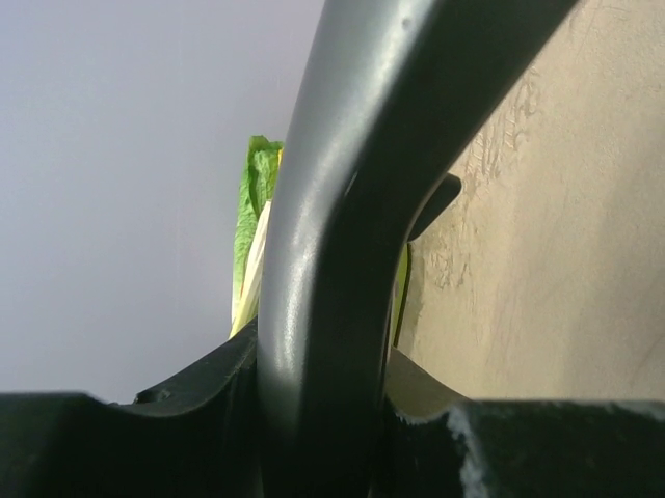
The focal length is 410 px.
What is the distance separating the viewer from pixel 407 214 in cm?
6.3

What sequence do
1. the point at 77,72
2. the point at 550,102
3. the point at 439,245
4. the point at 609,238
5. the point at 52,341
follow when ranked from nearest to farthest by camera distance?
the point at 609,238, the point at 550,102, the point at 439,245, the point at 77,72, the point at 52,341

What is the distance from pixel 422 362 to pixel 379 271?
31.3 cm

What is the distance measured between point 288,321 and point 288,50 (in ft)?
1.941

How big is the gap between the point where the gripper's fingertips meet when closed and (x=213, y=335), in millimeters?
539

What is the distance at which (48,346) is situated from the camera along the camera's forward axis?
0.572 metres

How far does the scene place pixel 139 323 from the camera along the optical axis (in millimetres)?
602

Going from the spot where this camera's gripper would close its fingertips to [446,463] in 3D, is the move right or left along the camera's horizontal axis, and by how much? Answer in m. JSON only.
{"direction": "right", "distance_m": 0.017}

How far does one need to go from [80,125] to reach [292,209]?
1.902 feet

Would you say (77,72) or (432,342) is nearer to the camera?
(432,342)

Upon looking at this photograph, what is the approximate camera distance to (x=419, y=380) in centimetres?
8.5

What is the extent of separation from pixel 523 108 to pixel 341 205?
0.232 meters

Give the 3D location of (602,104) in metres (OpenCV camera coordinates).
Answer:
(0.128, -0.072, 0.195)

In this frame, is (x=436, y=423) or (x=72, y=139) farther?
(x=72, y=139)

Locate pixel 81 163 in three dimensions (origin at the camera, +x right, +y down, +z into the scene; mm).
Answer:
(-340, -118, 529)

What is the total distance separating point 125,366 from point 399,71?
68.0cm

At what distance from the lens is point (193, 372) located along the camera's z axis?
0.286 feet

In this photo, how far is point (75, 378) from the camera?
1.951ft

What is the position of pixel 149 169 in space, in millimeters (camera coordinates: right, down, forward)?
(-262, -114, 556)

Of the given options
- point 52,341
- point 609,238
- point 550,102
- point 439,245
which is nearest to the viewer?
point 609,238

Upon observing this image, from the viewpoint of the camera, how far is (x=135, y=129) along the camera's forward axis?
53.9cm

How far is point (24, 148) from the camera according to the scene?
0.506 m

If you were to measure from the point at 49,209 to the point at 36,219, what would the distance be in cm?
2.1

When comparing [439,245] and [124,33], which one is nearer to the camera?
[439,245]

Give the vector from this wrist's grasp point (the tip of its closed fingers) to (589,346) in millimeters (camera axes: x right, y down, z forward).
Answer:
(132, 22, 49)

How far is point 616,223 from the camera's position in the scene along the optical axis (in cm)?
18.6

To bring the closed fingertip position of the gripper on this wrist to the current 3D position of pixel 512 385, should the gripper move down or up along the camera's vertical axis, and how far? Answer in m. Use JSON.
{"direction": "down", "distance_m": 0.058}
